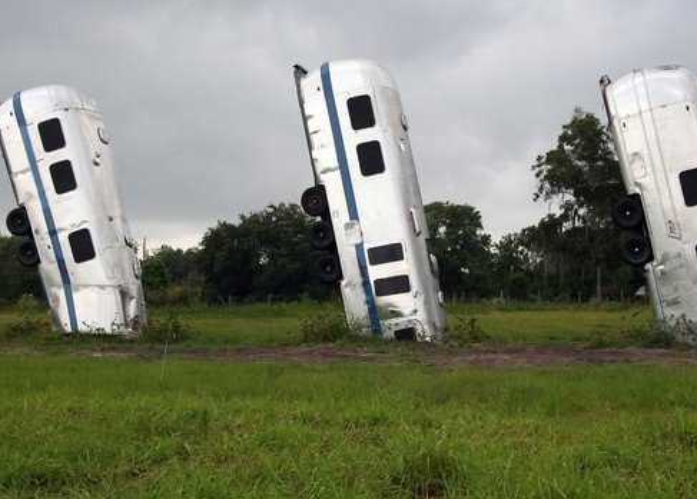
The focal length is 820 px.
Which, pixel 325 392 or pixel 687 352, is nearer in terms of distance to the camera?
pixel 325 392

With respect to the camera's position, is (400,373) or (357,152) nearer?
(400,373)

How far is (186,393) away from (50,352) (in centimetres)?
846

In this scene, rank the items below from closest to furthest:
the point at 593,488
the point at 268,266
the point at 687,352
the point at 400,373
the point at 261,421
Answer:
the point at 593,488
the point at 261,421
the point at 400,373
the point at 687,352
the point at 268,266

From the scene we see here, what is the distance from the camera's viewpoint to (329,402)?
760cm

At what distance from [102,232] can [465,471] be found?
15712mm

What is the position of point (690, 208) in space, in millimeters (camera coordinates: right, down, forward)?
(6570, -795, 15421)

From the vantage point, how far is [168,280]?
5920 centimetres

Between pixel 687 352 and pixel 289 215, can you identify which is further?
pixel 289 215

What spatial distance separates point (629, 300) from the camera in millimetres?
43914

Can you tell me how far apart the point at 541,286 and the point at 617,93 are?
45114 mm

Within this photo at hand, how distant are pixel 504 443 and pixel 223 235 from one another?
54.1m

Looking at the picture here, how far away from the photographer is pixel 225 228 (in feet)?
193

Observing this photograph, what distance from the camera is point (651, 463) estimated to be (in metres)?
4.94

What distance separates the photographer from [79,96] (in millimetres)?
19812

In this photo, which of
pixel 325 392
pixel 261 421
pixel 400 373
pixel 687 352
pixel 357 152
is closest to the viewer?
pixel 261 421

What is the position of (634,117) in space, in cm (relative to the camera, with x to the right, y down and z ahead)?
(568, -261, 1596)

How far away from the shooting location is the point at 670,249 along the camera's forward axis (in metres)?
15.5

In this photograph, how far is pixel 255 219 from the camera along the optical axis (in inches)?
2335

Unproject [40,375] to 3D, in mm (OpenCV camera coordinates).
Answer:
(-3847, 1575, 10494)

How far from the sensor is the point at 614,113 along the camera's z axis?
16.2m

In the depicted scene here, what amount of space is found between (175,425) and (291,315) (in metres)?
24.3

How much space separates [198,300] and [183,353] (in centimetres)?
2579
